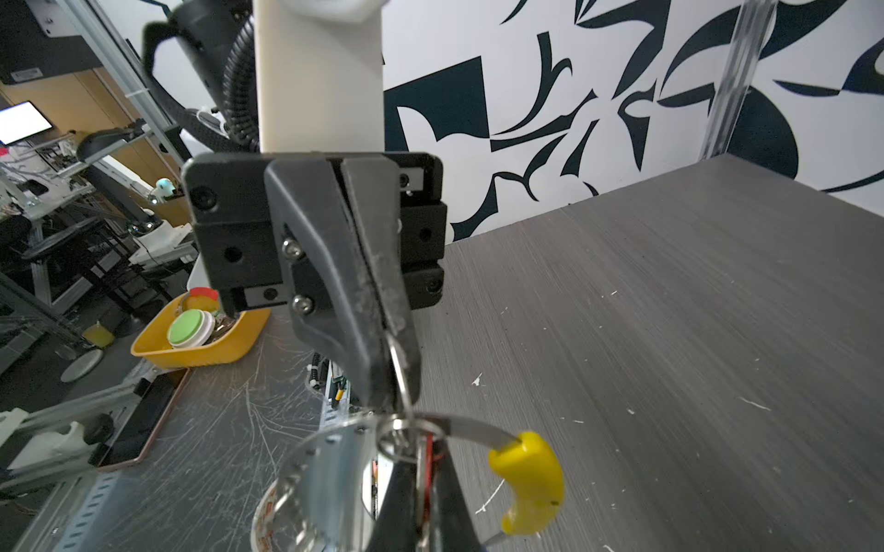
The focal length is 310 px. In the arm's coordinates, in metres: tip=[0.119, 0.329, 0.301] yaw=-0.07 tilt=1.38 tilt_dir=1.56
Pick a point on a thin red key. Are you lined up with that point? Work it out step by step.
Thin red key: pixel (429, 454)
Spot straight below the gripper: (417, 456)
Gap right in the image ≈ 0.005 m
Gap up in the image ≈ -0.005 m
Image right, in the arm's axes = (cos(yaw), sin(yaw)) = (cos(-0.07), sin(-0.07)) = (0.998, -0.070)
Image up, in the arm's axes = (-sin(yaw), cos(yaw)) = (0.070, 0.998)
Move = gap right · image right + gap up · image up = 0.005 · (0.998, -0.070) + (-0.005) · (0.070, 0.998) = (0.005, -0.005) m
Goal = tip + move = (0.119, 0.329) + (0.005, -0.005) = (0.124, 0.324) m
Distance to move = √(0.005² + (-0.005)²) = 0.007 m
Lined up (within 0.02 m)? 0.007 < 0.02, so yes
